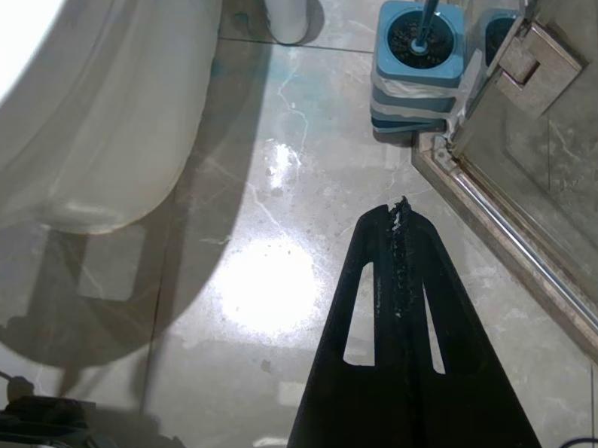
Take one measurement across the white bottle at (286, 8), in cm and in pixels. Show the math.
Real size ≈ 5.6 cm
Endpoints: (266, 10), (306, 8)
Size in the image = √((306 - 266)² + (10 - 8)²) = 40 px
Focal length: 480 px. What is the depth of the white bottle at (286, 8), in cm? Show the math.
Distance = focal length · real size / size in the image = 480 · 5.6 / 40 = 67.2 cm
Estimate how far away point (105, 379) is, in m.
0.605
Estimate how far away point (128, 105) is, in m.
0.372
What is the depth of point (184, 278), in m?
0.639
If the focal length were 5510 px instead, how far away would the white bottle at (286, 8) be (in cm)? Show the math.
Distance = focal length · real size / size in the image = 5510 · 5.6 / 40 = 771.4 cm
